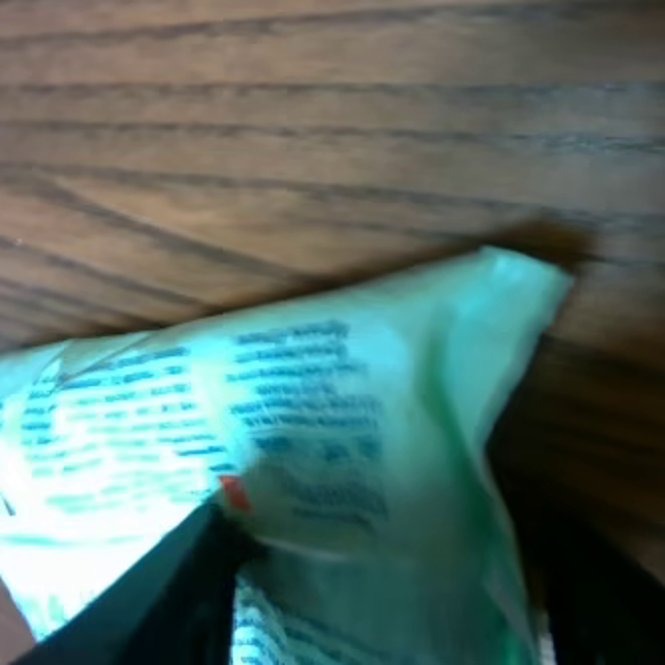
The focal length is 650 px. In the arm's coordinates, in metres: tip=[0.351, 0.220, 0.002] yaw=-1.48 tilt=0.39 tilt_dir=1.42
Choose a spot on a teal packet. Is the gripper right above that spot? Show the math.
Teal packet: at (305, 407)
Spot straight below the gripper: (406, 541)
Error right in the image ≈ -0.011 m
Error up in the image ≈ 0.024 m
Image right, in the arm's axes = (cos(yaw), sin(yaw)) = (cos(-1.48), sin(-1.48)) = (0.091, -0.996)
Image up, in the arm's axes = (-sin(yaw), cos(yaw)) = (0.996, 0.091)
Move = error right × image right + error up × image up = -0.011 × (0.091, -0.996) + 0.024 × (0.996, 0.091) = (0.023, 0.013) m
Goal = tip + move = (0.351, 0.220) + (0.023, 0.013) = (0.374, 0.233) m
Distance to move = √(0.023² + 0.013²) = 0.026 m
Lined up (within 0.02 m)? 0.026 ≥ 0.02, so no
